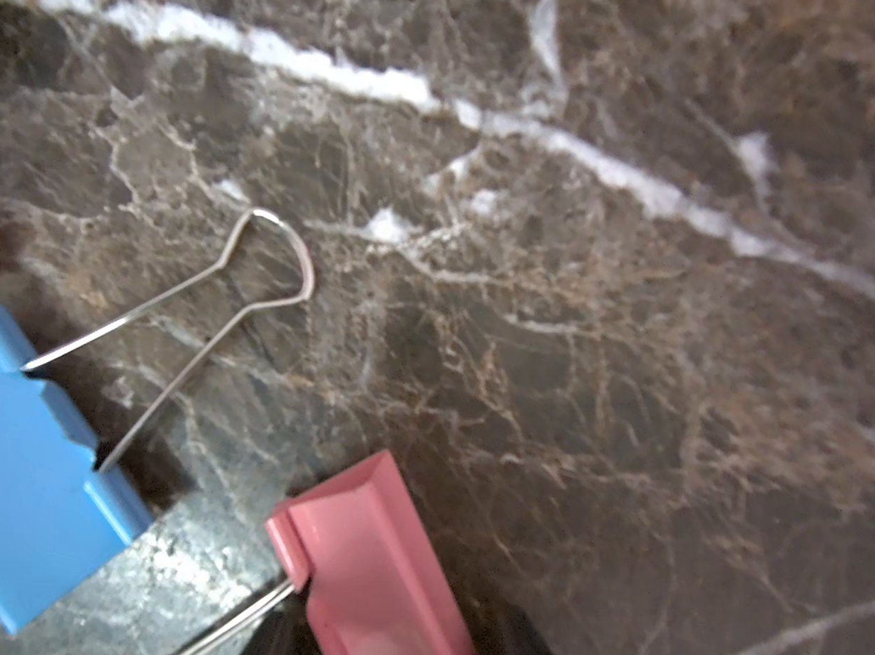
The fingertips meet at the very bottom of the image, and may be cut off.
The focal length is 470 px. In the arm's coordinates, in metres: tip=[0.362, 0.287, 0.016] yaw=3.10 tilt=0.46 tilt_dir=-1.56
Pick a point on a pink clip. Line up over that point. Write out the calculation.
Pink clip: at (347, 534)
Spot straight below the gripper: (389, 637)
Offset right in the picture ≈ -0.007 m
Offset up in the picture ≈ 0.023 m
Picture right, in the arm's axes = (cos(yaw), sin(yaw)) = (cos(3.10), sin(3.10)) = (-0.999, 0.042)
Picture up, in the arm's axes = (-sin(yaw), cos(yaw)) = (-0.042, -0.999)
Move = offset right · picture right + offset up · picture up = -0.007 · (-0.999, 0.042) + 0.023 · (-0.042, -0.999) = (0.006, -0.023) m
New position = tip + move = (0.362, 0.287) + (0.006, -0.023) = (0.368, 0.264) m
Length of the move = √(0.006² + (-0.023)²) = 0.024 m
Lined up already (within 0.02 m)? 0.024 ≥ 0.02, so no
